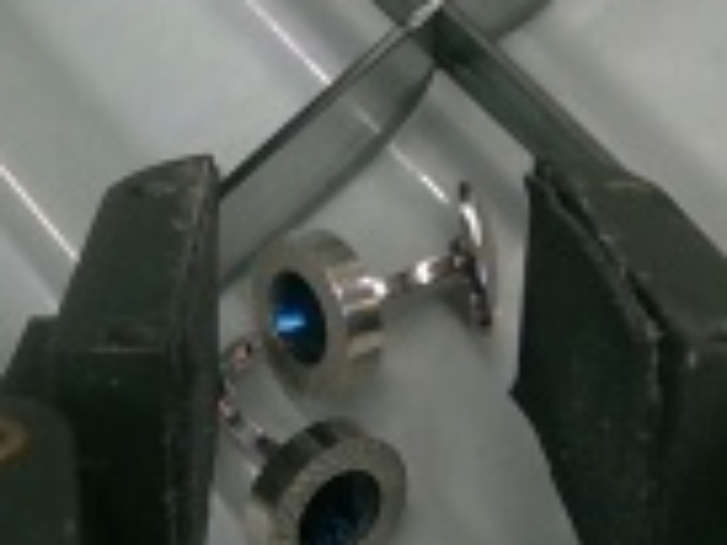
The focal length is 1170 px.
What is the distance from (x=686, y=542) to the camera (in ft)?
0.239

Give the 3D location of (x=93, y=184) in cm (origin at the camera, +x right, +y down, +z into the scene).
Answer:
(-3.4, -1.1, 14.2)

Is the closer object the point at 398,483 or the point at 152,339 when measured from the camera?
the point at 152,339

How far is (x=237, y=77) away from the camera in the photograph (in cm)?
14.3

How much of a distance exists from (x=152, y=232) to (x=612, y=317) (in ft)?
0.114

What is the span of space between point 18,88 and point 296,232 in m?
0.042

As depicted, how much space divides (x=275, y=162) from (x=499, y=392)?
0.121 ft

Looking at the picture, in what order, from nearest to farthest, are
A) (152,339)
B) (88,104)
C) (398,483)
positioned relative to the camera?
(152,339) → (398,483) → (88,104)

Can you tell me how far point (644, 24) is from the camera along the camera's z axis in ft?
0.460

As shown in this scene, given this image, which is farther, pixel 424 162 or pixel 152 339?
pixel 424 162

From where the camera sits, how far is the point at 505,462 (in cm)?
13.1

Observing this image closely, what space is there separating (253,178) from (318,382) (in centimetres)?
2.6

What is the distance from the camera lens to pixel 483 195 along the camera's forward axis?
137mm

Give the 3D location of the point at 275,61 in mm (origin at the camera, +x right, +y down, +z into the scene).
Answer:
(-11, -26, 143)

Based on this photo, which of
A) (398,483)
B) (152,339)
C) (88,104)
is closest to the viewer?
(152,339)

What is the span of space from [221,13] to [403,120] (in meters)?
0.028

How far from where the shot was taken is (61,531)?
0.205ft

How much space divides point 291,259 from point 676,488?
0.214 ft

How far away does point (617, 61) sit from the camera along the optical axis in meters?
0.140

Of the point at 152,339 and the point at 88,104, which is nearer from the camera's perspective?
the point at 152,339

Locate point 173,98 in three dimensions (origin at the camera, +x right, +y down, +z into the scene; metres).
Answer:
(-0.024, -0.022, 0.144)

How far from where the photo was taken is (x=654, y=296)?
7.5 cm

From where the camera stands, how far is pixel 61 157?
0.144 metres
